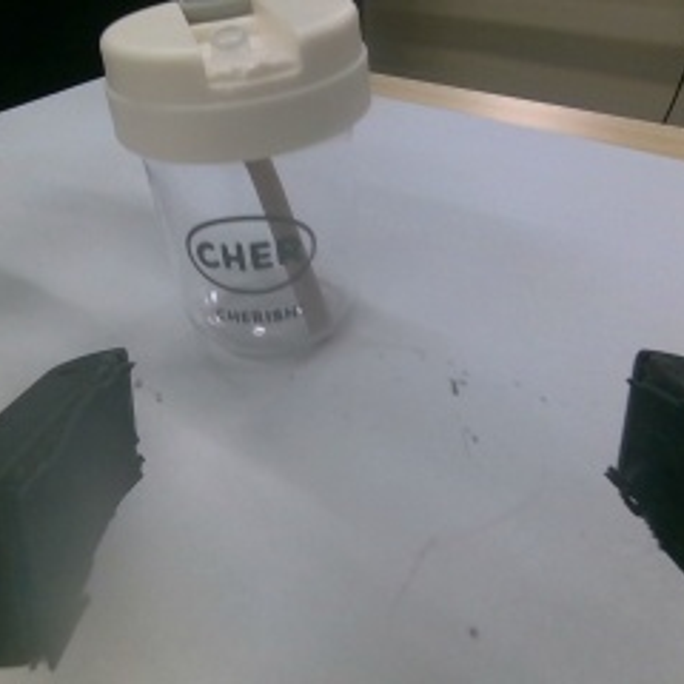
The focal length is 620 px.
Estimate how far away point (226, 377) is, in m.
0.23
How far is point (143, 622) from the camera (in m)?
0.16
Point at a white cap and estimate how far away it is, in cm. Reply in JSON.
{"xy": [235, 89], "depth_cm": 16.5}
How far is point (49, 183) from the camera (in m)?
0.38
